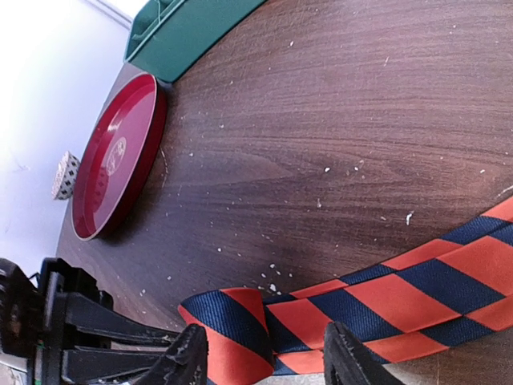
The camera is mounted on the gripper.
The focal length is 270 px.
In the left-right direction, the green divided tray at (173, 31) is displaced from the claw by 114 millimeters left.
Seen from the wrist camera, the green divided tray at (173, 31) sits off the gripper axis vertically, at 157 millimeters up.
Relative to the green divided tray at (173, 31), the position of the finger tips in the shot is lower.
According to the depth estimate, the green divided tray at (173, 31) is 299 millimeters from the camera.
